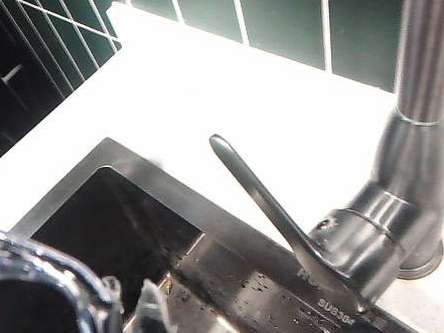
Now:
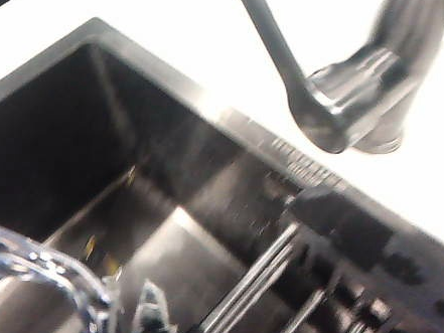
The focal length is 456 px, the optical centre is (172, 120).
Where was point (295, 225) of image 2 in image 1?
out of view
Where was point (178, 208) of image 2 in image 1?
[220, 317]
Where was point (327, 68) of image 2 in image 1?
[330, 222]
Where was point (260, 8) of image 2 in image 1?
[247, 177]
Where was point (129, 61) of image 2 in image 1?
[143, 189]
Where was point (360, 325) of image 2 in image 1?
out of view
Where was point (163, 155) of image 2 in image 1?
[195, 267]
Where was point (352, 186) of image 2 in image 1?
[389, 321]
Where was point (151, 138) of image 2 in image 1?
[179, 252]
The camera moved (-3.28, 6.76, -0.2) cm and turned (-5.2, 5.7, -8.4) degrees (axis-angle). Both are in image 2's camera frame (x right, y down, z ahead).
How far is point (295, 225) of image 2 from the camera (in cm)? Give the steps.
Match in image 1: out of view, so can't triangulate
Estimated depth ≈ 29.3 cm
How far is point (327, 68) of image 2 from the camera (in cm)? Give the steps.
Match in image 1: (330, 222)
Lens distortion: small
Without the rotation = (330, 222) rotated by (5.2, -5.7, 8.4) degrees = (266, 195)
Parallax in y = 195 - 68 = 127 px
Pixels from centre = 195 - 120 = 75 px
Depth = (focal length * move down - pixels from centre * move ahead) / parallax = (456 * 6.76 - 75 * (-0.2)) / 127 = (3082.56 - (-15)) / 127 = 3097.56 / 127 = 24.4 cm
